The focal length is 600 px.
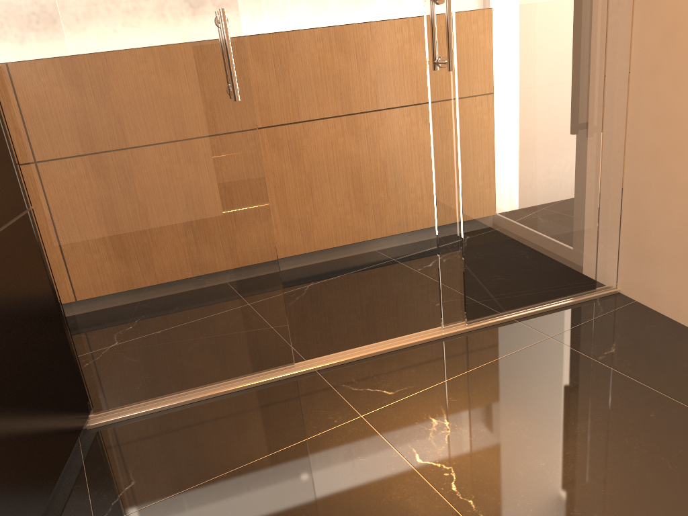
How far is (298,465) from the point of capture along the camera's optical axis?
2112 millimetres

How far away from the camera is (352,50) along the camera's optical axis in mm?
3540

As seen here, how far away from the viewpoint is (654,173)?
8.88 ft

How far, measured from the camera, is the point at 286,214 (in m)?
3.74

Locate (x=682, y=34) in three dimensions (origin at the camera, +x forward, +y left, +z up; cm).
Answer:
(241, -137, 90)

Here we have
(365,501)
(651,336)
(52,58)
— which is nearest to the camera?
(365,501)

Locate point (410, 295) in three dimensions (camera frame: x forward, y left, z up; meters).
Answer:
(3.33, -0.37, -0.21)

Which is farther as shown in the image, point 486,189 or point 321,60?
point 321,60

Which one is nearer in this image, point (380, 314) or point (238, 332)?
point (238, 332)

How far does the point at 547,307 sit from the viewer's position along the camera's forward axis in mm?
2980

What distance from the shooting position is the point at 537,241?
2.85 metres

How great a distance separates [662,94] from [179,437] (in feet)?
8.12

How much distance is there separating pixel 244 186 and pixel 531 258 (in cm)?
142

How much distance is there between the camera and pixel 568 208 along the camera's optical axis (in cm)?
284

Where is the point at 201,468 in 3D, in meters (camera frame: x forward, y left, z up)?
(2.15, 0.52, -0.76)

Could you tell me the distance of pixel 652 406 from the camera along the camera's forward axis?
221 cm

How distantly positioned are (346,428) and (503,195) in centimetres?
126

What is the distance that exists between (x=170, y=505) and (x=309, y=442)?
0.53 m

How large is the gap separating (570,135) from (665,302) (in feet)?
2.98

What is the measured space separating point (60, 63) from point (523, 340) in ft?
7.21

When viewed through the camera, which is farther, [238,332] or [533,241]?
[533,241]

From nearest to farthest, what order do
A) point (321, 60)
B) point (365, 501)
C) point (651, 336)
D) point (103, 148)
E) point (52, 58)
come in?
1. point (365, 501)
2. point (52, 58)
3. point (103, 148)
4. point (651, 336)
5. point (321, 60)

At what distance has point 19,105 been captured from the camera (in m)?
2.06
